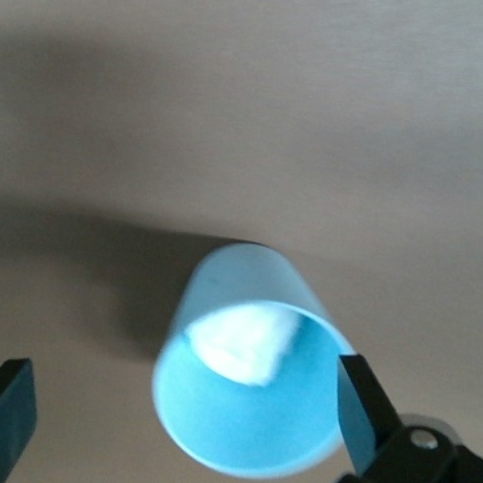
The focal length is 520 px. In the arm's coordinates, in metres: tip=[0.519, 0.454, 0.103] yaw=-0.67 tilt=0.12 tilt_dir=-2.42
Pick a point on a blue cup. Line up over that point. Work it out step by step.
Blue cup: pixel (262, 427)
Spot straight below the gripper: (194, 311)
Error right in the picture ≈ 0.027 m
Error up in the picture ≈ -0.058 m
Picture right, in the arm's axes = (cos(yaw), sin(yaw)) = (cos(-0.67), sin(-0.67)) = (0.784, -0.621)
Picture up, in the arm's axes = (-sin(yaw), cos(yaw)) = (0.621, 0.784)
Move = error right · picture right + error up · picture up = 0.027 · (0.784, -0.621) + (-0.058) · (0.621, 0.784) = (-0.015, -0.062) m
Goal = tip + move = (0.519, 0.454) + (-0.015, -0.062) = (0.504, 0.392) m
Distance to move = √((-0.015)² + (-0.062)²) = 0.064 m
Already lined up (within 0.02 m)? 0.064 ≥ 0.02, so no
